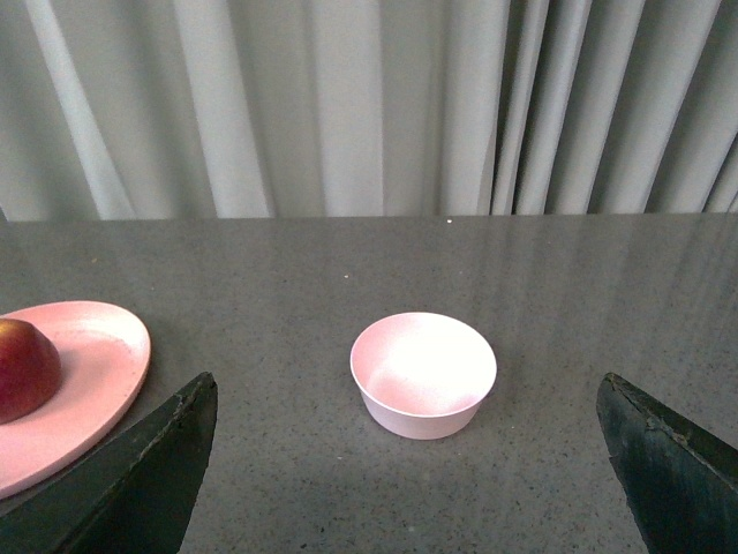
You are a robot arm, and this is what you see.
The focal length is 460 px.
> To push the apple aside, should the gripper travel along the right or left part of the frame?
left
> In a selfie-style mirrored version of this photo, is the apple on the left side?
no
